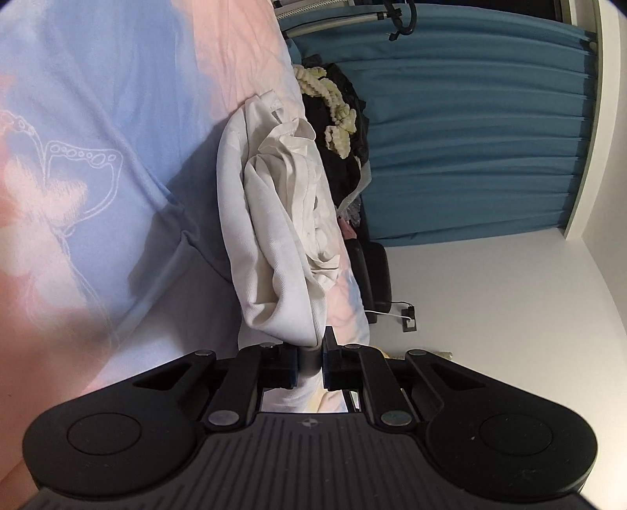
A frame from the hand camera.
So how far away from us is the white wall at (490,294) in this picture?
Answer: About 5ft
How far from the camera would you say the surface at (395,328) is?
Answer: About 6ft
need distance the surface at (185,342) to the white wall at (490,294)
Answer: About 6ft
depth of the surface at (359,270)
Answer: About 5ft
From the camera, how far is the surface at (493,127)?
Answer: About 5ft
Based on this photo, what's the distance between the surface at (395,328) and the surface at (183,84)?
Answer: About 6ft
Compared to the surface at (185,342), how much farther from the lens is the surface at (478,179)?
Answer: About 5ft
